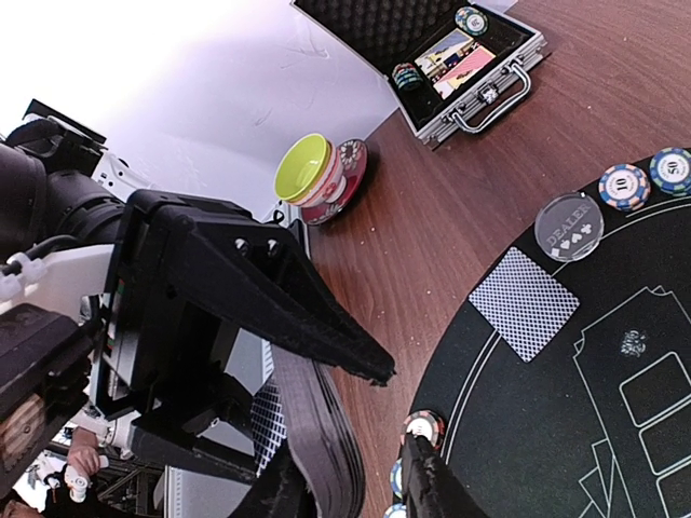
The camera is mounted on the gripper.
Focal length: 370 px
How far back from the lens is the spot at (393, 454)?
11.9 inches
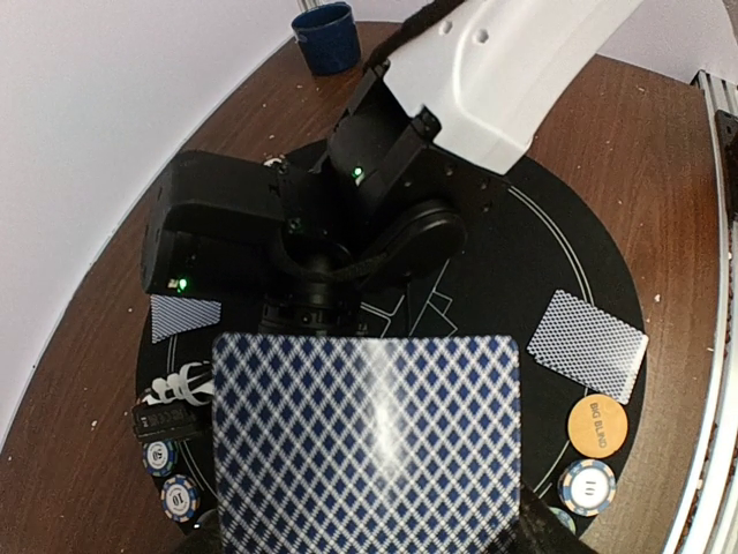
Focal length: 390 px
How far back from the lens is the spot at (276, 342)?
2.6 inches
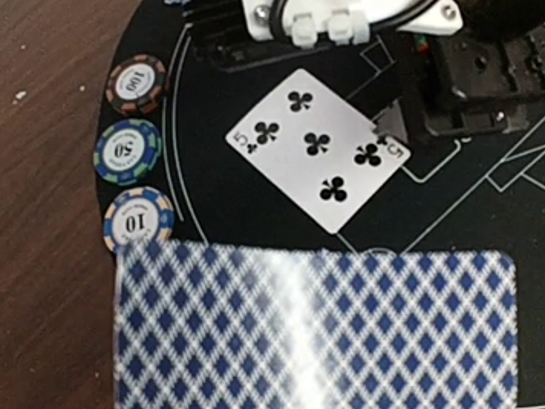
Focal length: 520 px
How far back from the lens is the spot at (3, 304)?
11.2 inches
